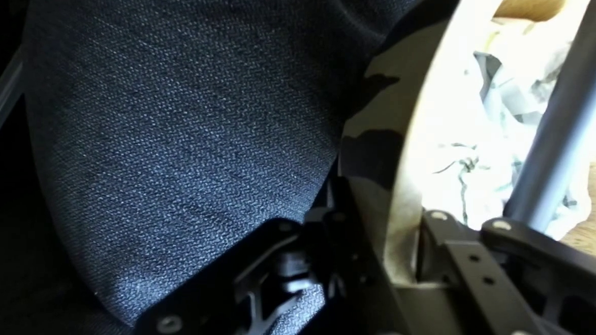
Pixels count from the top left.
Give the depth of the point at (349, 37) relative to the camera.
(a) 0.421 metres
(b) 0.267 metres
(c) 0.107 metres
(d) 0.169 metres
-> b
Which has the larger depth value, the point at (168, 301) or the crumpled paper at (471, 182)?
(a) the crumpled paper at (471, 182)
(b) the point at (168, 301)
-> a
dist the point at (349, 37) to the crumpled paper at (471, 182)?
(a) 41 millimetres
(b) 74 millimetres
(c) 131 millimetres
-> c
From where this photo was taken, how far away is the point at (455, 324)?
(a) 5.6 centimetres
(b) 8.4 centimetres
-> b
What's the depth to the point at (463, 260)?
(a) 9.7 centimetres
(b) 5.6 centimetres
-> a
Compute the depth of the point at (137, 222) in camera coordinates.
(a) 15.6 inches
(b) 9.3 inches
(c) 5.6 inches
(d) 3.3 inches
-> b
